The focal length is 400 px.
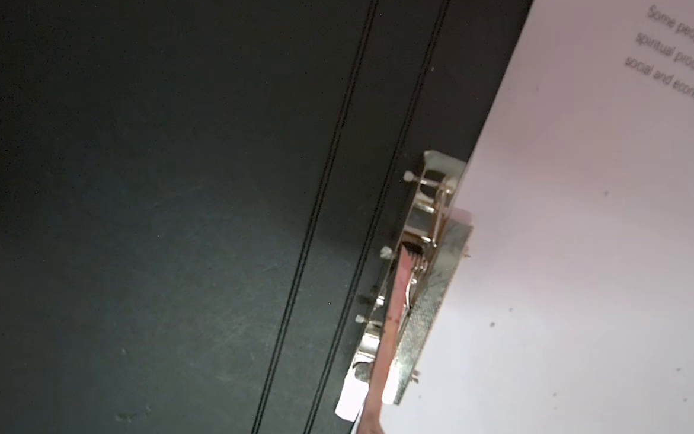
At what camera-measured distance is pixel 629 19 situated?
122mm

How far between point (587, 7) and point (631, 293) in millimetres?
92

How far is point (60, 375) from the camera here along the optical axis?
0.147m

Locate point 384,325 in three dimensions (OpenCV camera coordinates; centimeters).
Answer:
(1.3, 3.4, 12.9)

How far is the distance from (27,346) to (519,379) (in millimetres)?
183

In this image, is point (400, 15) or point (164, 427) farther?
point (164, 427)

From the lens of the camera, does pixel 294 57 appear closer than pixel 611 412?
Yes

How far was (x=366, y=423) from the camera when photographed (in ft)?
0.351

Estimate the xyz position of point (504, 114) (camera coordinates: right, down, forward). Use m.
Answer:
(0.050, -0.030, 0.128)

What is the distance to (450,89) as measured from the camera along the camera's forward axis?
0.126 metres

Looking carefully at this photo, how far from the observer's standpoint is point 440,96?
12.7cm

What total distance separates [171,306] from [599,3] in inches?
6.44

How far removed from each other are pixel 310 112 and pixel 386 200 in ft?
0.115

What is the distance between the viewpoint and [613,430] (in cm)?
15.2

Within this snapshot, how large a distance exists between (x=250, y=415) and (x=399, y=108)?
119 millimetres

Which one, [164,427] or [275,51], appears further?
[164,427]

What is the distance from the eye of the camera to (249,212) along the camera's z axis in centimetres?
13.4

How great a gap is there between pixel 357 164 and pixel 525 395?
10.7cm

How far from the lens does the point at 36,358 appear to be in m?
0.145

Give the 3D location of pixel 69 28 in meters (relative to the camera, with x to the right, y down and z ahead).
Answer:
(-0.079, -0.049, 0.124)

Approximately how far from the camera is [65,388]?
0.485 ft
